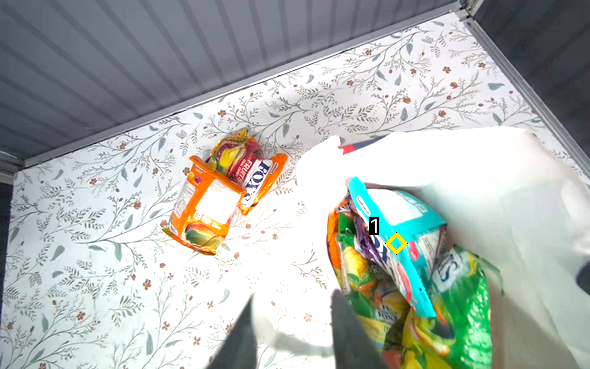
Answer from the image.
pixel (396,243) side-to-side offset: 10.1 cm to the right
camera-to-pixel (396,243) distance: 20.4 cm
